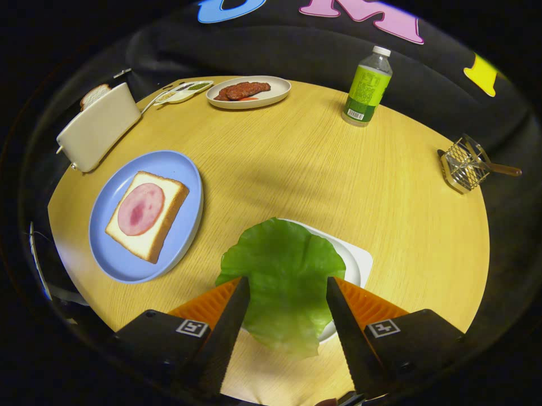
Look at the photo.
The round wooden tabletop at <310, 163> is at a depth of 25.7 centimetres.
The z-distance from the camera to the spot at <414, 291> is 15.0 centimetres.
Comparing the lettuce leaf at <282, 277> and the small sauce dish at <188, 92>, the smaller distance from the camera belongs to the lettuce leaf.
Measured from the camera, the farther of the white tray at <358, 263> and the spot at <194, 156> is the spot at <194, 156>.
Out of the spot at <259, 181> and the spot at <216, 237>, closest to the camera is the spot at <216, 237>.
The actual distance between the lettuce leaf at <282, 277> and the round wooden tabletop at <310, 163> is close to 18.3 centimetres.
The distance between the lens and the spot at <224, 195> is 23.7 centimetres.
